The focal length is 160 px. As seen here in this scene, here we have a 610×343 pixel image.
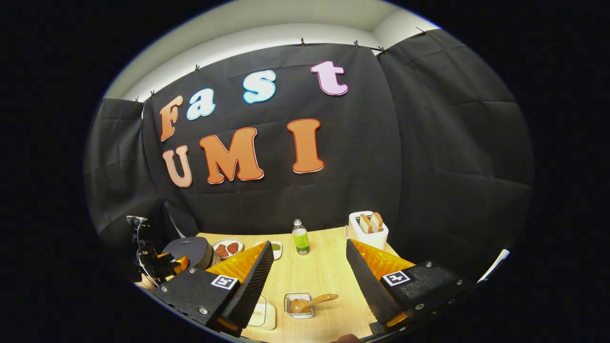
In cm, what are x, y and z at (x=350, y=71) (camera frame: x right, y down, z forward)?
(26.1, -70.2, 68.1)

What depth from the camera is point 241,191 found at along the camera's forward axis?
2.626ft

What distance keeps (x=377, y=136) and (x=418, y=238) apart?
2.423ft

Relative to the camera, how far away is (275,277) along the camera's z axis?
457 millimetres

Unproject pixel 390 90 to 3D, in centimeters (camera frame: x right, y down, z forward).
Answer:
(51.7, -59.7, 71.0)

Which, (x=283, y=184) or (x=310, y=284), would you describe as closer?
(x=310, y=284)

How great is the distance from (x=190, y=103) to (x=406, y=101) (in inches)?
52.16

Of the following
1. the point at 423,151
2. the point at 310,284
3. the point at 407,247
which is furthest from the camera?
the point at 407,247

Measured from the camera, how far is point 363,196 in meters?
0.844

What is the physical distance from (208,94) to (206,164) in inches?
19.69

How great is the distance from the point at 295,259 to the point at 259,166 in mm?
550

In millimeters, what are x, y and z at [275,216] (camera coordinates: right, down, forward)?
(-187, 272, 845)

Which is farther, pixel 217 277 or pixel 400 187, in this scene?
pixel 400 187

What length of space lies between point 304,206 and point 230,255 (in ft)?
1.677

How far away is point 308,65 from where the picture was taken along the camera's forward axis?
0.659 m

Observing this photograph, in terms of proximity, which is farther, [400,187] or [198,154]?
[400,187]

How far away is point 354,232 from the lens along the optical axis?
1.746 ft

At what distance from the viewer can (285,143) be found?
0.761 metres

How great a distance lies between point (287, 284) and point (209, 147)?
0.845 meters

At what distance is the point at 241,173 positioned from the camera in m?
0.771

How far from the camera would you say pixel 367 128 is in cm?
75.8

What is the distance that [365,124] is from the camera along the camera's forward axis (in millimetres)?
752

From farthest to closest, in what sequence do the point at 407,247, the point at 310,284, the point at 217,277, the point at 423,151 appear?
the point at 407,247, the point at 423,151, the point at 310,284, the point at 217,277
